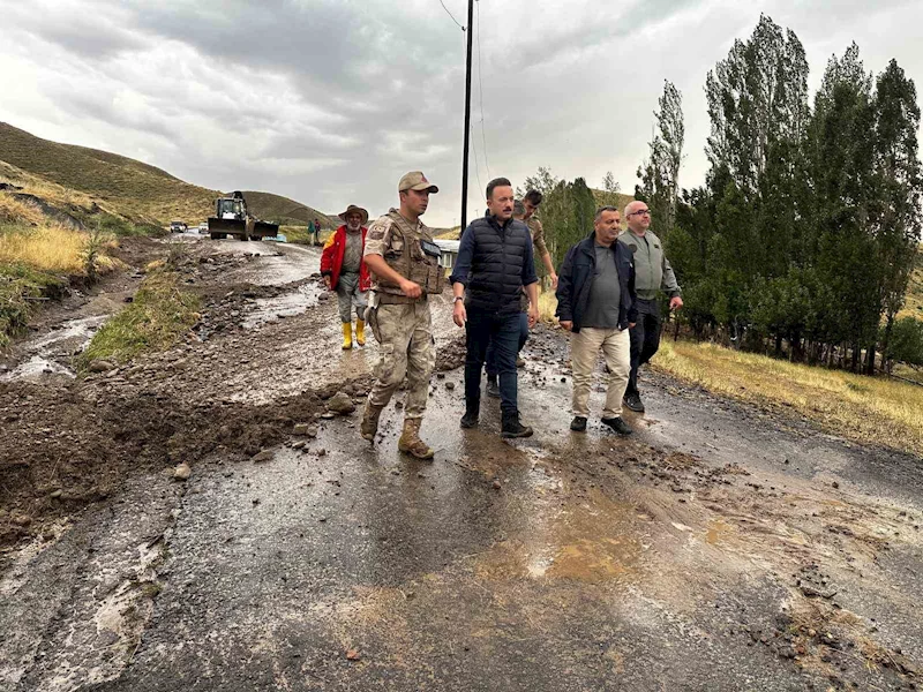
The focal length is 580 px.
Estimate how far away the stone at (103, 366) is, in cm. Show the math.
Edge pixels: (87, 366), (115, 366)
Physical size ≈ 31.6 cm
Size in pixels = 115 - 87 = 28 px
Depth = focal length × physical size / size in pixels = 580 × 31.6 / 28 = 654.6 cm
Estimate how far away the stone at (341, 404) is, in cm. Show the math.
Edge pixels: (326, 406), (355, 406)
Physical size ≈ 26.8 cm
Size in pixels = 355 - 326 = 29 px
Depth = focal length × physical size / size in pixels = 580 × 26.8 / 29 = 536.0 cm
